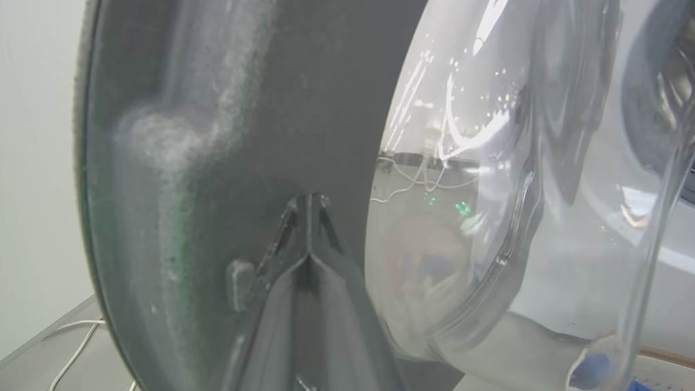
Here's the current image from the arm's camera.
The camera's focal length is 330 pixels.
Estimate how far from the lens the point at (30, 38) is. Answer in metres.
0.386
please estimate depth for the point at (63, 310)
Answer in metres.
0.628
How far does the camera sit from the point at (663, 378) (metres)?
0.452
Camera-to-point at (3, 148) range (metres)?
0.417
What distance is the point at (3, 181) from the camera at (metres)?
0.433
